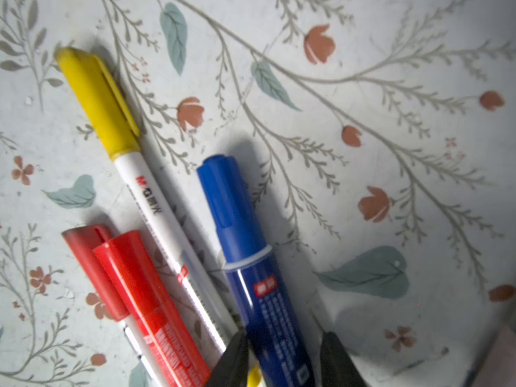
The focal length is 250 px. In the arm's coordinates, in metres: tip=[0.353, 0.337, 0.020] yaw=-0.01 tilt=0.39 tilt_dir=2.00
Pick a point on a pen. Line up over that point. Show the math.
Pen: pixel (513, 363)
Going straight down, the gripper lands at: (283, 346)
Gap right in the picture ~ 0.076 m
Gap up in the picture ~ 0.005 m (measured parallel to the ground, though from here the point appears below the landing spot)
Picture right, in the arm's axes = (cos(yaw), sin(yaw)) = (cos(-0.01), sin(-0.01)) = (1.000, -0.010)
Picture up, in the arm's axes = (-sin(yaw), cos(yaw)) = (0.010, 1.000)
Move = gap right * picture right + gap up * picture up = 0.076 * (1.000, -0.010) + 0.005 * (0.010, 1.000) = (0.076, 0.004) m
Target = tip + move = (0.353, 0.337) + (0.076, 0.004) = (0.429, 0.341) m
Distance to move = sqrt(0.076**2 + 0.004**2) = 0.076 m
Lined up before the move (within 0.02 m)? 0.076 >= 0.02, so no
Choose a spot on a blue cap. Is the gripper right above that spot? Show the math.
Blue cap: pixel (239, 231)
Going straight down, the gripper lands at: (283, 346)
Gap right in the picture ~ -0.014 m
Gap up in the picture ~ 0.044 m
Picture right, in the arm's axes = (cos(yaw), sin(yaw)) = (cos(-0.01), sin(-0.01)) = (1.000, -0.010)
Picture up, in the arm's axes = (-sin(yaw), cos(yaw)) = (0.010, 1.000)
Move = gap right * picture right + gap up * picture up = -0.014 * (1.000, -0.010) + 0.044 * (0.010, 1.000) = (-0.014, 0.044) m
Target = tip + move = (0.353, 0.337) + (-0.014, 0.044) = (0.339, 0.381) m
Distance to move = sqrt((-0.014)**2 + 0.044**2) = 0.046 m
Lined up (within 0.02 m)? 0.046 >= 0.02, so no
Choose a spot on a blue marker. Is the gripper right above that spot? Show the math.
Blue marker: pixel (251, 268)
Going straight down, the gripper lands at: (283, 346)
Gap right in the picture ~ -0.009 m
Gap up in the picture ~ 0.032 m
Picture right, in the arm's axes = (cos(yaw), sin(yaw)) = (cos(-0.01), sin(-0.01)) = (1.000, -0.010)
Picture up, in the arm's axes = (-sin(yaw), cos(yaw)) = (0.010, 1.000)
Move = gap right * picture right + gap up * picture up = -0.009 * (1.000, -0.010) + 0.032 * (0.010, 1.000) = (-0.009, 0.032) m
Target = tip + move = (0.353, 0.337) + (-0.009, 0.032) = (0.344, 0.369) m
Distance to move = sqrt((-0.009)**2 + 0.032**2) = 0.033 m
Lined up (within 0.02 m)? 0.033 >= 0.02, so no
